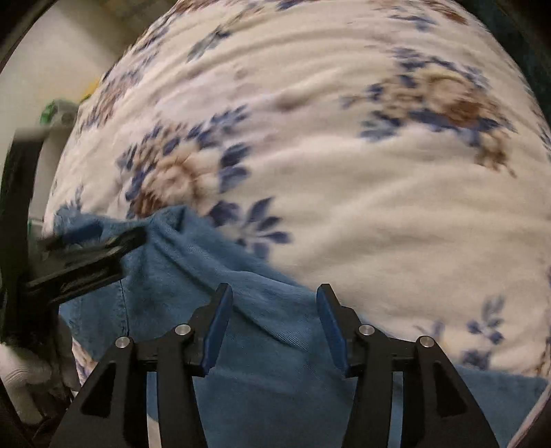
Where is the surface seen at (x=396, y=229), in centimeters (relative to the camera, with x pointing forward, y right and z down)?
(15.2, 9.5, -0.4)

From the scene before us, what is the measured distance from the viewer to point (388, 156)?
0.526 ft

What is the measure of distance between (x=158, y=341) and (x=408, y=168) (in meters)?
0.209

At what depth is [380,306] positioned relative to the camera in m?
0.152

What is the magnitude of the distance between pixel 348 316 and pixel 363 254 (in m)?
0.083

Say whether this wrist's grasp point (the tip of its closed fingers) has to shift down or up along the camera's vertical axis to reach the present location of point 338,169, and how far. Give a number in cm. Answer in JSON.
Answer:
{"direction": "up", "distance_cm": 9.1}

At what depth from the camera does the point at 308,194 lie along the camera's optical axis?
172 mm

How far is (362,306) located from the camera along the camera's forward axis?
0.156m

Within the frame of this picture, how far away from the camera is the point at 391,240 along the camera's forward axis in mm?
153

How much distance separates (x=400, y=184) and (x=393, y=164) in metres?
0.019

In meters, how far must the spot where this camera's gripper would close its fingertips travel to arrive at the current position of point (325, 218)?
0.073

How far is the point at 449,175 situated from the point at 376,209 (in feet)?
0.284

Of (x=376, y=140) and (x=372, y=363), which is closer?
(x=372, y=363)

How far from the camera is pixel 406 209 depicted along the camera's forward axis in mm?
151

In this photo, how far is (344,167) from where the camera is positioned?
167 millimetres

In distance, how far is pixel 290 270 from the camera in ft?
0.564

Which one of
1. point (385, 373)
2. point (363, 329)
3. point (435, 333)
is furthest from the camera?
point (435, 333)

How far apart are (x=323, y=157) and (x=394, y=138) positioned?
7.3 cm

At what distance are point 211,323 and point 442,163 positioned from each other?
0.217 metres

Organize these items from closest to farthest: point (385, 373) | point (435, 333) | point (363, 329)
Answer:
point (385, 373) < point (363, 329) < point (435, 333)

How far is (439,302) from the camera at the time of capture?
0.451 ft

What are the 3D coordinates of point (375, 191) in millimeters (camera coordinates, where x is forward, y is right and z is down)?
(159, 80, -35)

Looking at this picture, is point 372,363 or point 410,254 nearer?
point 372,363

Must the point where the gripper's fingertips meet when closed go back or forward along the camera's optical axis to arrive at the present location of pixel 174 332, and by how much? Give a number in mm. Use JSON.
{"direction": "back", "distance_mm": 56}

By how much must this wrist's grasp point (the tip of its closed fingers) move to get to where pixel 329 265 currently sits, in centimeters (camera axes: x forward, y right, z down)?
(3.6, 4.0, -1.2)

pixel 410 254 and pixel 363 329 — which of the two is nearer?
pixel 363 329

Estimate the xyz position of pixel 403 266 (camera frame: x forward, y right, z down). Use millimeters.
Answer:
(149, 101, 26)
